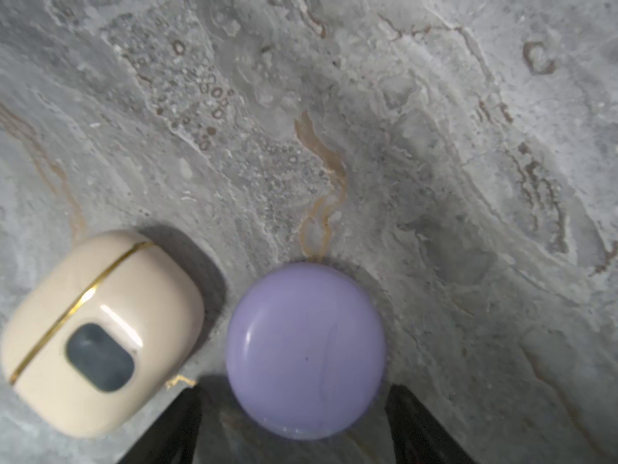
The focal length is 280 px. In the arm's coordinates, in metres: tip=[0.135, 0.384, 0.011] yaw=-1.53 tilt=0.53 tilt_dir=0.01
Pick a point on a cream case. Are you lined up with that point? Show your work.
Cream case: at (102, 331)
Spot straight below the gripper: (291, 403)
Gap right in the picture ≈ -0.052 m
Gap up in the picture ≈ 0.026 m
Picture right, in the arm's axes = (cos(yaw), sin(yaw)) = (cos(-1.53), sin(-1.53)) = (0.041, -0.999)
Picture up, in the arm's axes = (-sin(yaw), cos(yaw)) = (0.999, 0.041)
Move = gap right × picture right + gap up × picture up = -0.052 × (0.041, -0.999) + 0.026 × (0.999, 0.041) = (0.024, 0.053) m
Goal = tip + move = (0.135, 0.384) + (0.024, 0.053) = (0.159, 0.437) m
Distance to move = √(0.024² + 0.053²) = 0.058 m
Lined up (within 0.02 m)? 0.058 ≥ 0.02, so no
